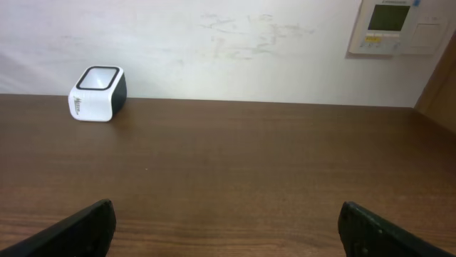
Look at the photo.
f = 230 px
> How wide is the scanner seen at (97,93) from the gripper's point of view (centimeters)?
12.1 centimeters
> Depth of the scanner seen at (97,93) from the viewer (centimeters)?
47.8 centimeters
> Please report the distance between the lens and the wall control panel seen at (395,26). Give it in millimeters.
554 millimeters
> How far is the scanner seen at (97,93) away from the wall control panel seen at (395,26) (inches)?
27.7 inches
